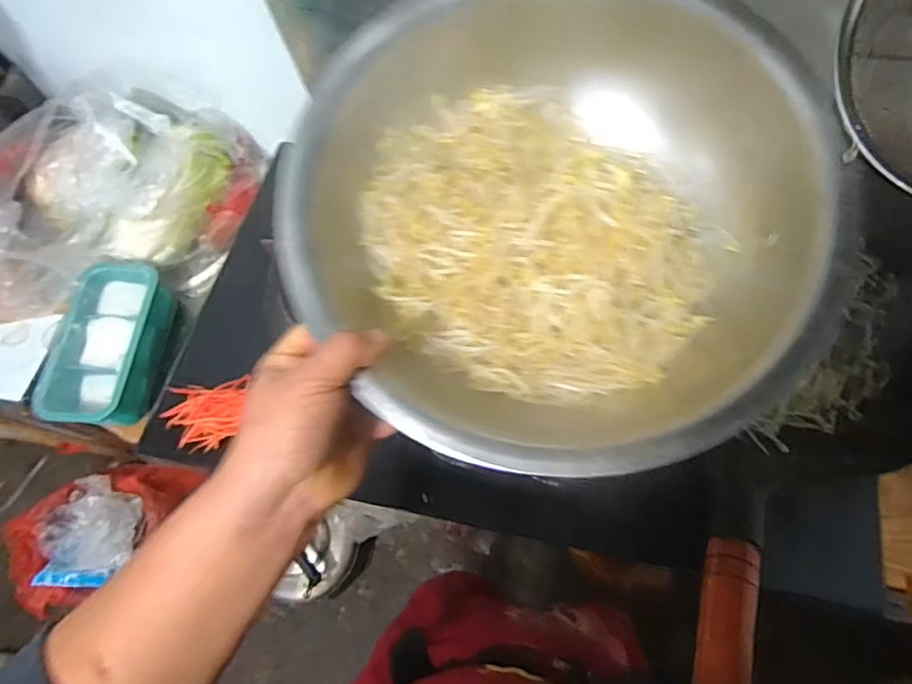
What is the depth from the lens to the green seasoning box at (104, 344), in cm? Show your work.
Opposite edges: (146, 264), (81, 424)
True size parallel to the image plane ≈ 21.1 cm
Size in the image = √((146 - 81)² + (424 - 264)²) = 173 px
Focal length ≈ 590 px
Distance = focal length × true size / size in the image = 590 × 21.1 / 173 = 72.0 cm
